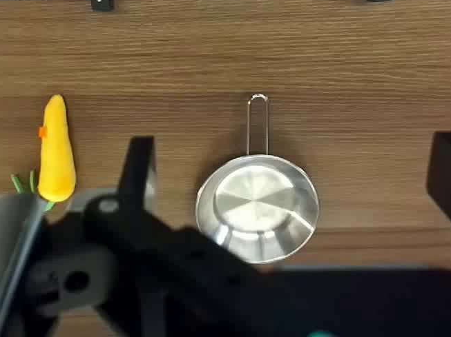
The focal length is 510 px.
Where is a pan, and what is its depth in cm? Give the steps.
Position in the image: (256, 205)
Edge pixels: (226, 162), (319, 213)
Size in the image = sqrt((319 - 226)^2 + (213 - 162)^2) = 106 px
Physical size ≈ 11.8 cm
Depth = focal length * physical size / size in the image = 510 * 11.8 / 106 = 56.8 cm
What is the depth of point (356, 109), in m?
0.543
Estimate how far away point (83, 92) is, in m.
0.540
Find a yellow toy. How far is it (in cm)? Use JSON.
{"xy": [57, 156], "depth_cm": 51.5}
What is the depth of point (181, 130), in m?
0.554
